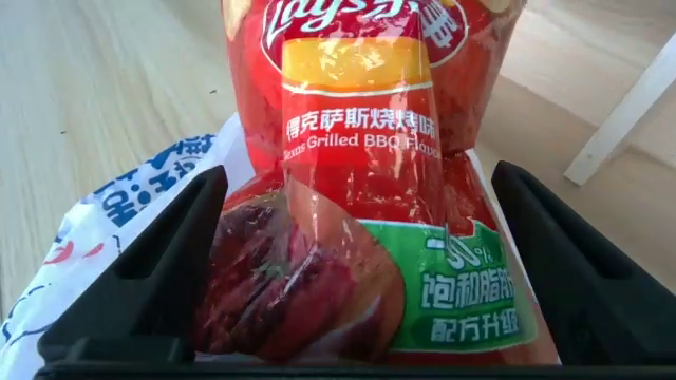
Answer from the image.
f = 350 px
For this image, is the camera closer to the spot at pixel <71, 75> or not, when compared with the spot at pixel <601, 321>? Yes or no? no
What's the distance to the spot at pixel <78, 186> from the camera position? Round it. approx. 27 cm
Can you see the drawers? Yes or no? no
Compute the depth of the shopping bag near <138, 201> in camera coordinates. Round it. approx. 22 cm
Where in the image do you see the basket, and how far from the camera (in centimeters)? basket not found
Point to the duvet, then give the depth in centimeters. not in this picture
